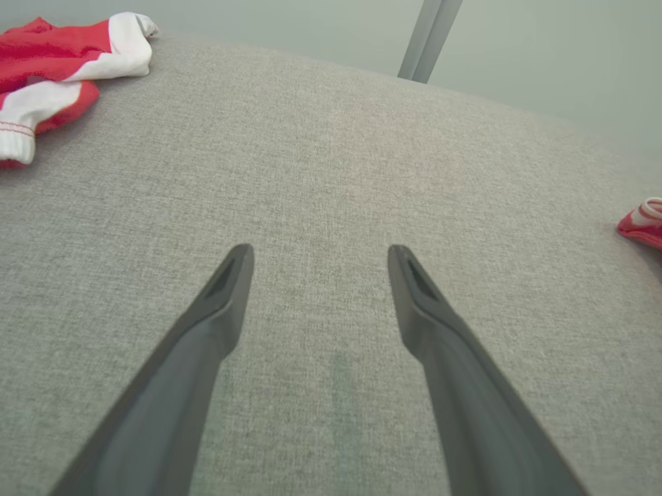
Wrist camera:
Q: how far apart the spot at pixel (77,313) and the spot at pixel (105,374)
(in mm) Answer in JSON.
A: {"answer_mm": 27}
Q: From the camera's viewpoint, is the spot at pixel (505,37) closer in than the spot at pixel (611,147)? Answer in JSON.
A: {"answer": false}
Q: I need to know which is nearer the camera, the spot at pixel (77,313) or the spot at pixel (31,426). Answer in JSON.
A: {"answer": "spot at pixel (31,426)"}
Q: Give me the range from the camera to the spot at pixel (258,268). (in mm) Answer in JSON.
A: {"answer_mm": 152}
